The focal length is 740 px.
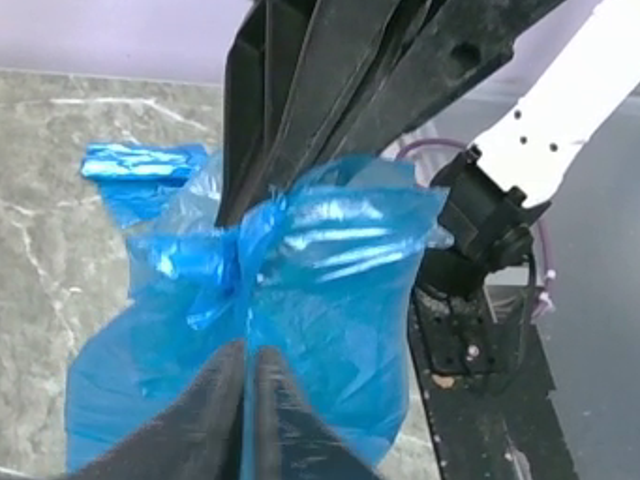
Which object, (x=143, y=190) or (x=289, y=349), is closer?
(x=289, y=349)

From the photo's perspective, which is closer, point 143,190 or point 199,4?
point 143,190

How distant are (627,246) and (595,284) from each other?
7.5 centimetres

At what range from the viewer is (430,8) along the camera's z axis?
15.9 centimetres

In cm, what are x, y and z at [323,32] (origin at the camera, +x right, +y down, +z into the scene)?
(0.1, -4.4, 15.9)

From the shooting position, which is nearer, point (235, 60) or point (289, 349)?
point (289, 349)

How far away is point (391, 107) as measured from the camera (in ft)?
0.55

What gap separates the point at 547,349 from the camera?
2.200 feet

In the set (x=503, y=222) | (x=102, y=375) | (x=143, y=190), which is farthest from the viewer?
(x=143, y=190)

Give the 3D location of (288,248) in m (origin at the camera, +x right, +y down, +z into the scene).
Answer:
(-0.007, 0.002, 0.167)

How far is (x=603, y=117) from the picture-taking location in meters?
0.52

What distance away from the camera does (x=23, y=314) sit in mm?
562

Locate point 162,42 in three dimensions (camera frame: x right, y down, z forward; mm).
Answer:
(-166, -208, 774)

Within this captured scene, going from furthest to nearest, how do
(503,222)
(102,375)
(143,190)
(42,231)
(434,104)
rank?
(143,190) > (42,231) > (503,222) > (102,375) > (434,104)

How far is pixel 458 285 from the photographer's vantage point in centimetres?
65.2

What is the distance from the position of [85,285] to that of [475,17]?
1.627 feet

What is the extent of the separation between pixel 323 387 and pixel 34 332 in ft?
1.45

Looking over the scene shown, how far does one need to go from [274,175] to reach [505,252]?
43.3 centimetres

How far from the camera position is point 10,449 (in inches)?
19.57

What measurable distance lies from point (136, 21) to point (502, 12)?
2.160ft

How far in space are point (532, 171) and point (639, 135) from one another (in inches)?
16.95

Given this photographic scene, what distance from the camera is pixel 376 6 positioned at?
15.6 centimetres

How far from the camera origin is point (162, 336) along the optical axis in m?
0.18
